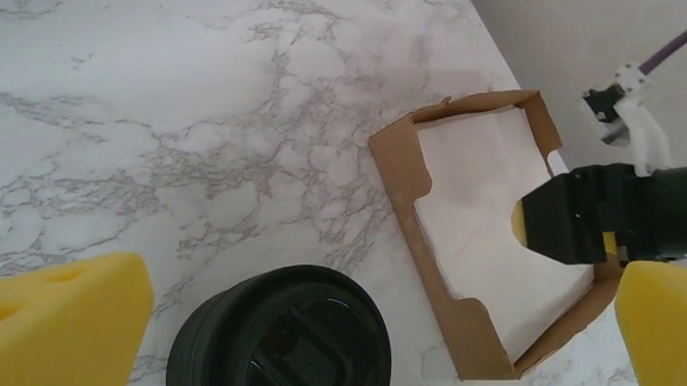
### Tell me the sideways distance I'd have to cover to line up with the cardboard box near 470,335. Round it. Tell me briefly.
Roughly 6 centimeters to the right for the cardboard box near 470,335.

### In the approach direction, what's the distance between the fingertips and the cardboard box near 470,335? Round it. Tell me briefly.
Around 16 centimeters to go.

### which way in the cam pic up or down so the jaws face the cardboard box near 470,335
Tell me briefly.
It's down.

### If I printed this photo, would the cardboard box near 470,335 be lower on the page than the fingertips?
Yes.

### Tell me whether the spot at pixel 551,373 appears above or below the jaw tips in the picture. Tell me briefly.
The spot at pixel 551,373 appears below the jaw tips in the picture.

